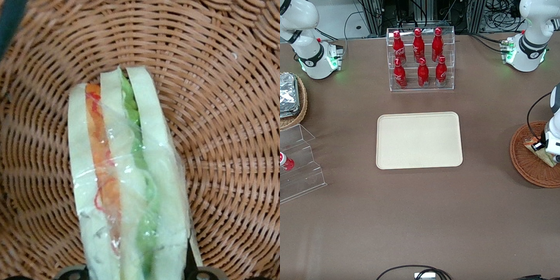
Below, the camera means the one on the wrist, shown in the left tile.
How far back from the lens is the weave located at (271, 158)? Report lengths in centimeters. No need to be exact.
19 centimeters from the camera.
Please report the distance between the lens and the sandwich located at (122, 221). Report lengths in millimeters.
122 millimeters or so.
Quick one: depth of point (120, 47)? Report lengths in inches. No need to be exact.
Around 8 inches.
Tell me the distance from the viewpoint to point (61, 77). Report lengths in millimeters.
Roughly 208 millimeters.
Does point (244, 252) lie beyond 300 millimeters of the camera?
Nope.
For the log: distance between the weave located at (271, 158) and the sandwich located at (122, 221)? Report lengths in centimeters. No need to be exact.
About 11 centimeters.
